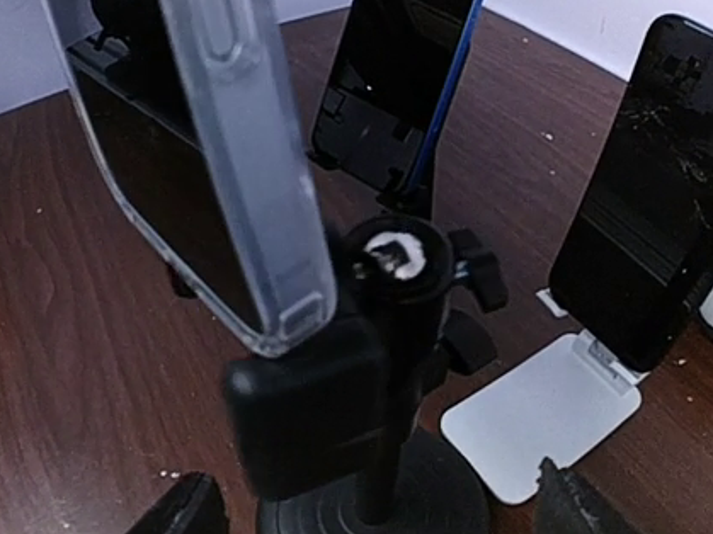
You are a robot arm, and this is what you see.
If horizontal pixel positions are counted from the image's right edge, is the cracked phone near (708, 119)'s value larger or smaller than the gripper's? smaller
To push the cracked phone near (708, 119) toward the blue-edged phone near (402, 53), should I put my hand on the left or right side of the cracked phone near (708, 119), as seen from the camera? right
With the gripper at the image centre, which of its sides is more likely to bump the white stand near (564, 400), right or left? right
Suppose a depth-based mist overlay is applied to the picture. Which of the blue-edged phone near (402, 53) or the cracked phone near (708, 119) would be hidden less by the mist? the cracked phone
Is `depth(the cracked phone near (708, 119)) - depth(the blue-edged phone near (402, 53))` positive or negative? negative
